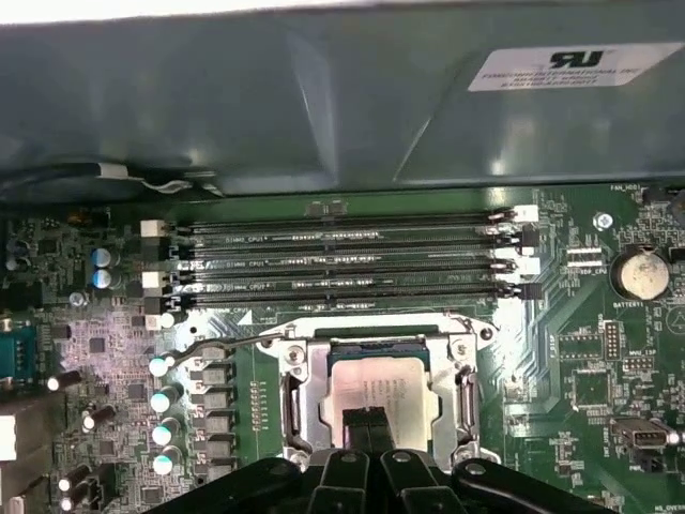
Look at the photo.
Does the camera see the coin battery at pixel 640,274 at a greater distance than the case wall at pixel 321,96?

Yes

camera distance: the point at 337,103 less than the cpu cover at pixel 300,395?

Yes

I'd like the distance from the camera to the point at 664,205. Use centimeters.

About 18.1 cm

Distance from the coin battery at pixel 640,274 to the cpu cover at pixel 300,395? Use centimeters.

About 15.1 cm

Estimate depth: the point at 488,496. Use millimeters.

About 99 mm

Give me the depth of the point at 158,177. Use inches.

About 6.2 in

